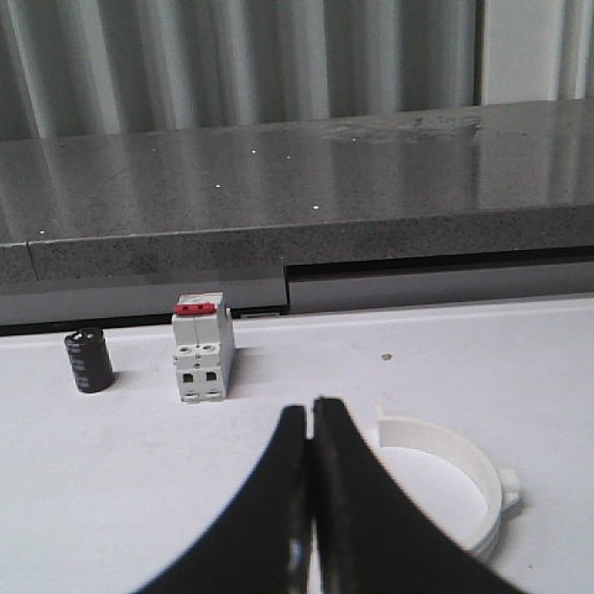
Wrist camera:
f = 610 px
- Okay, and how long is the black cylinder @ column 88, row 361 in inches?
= 2.1
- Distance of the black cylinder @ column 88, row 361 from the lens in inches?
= 19.2
